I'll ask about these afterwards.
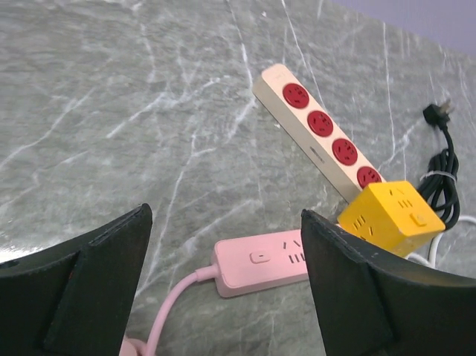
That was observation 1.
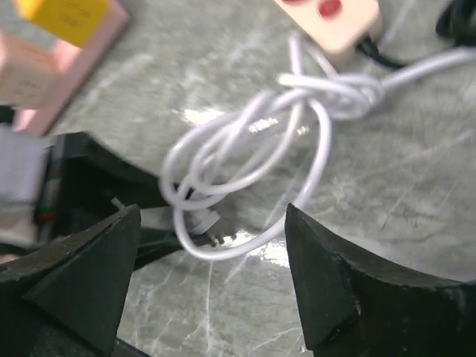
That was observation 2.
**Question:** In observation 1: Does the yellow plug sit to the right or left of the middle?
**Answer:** right

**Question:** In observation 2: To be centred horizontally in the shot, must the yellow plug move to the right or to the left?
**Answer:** right

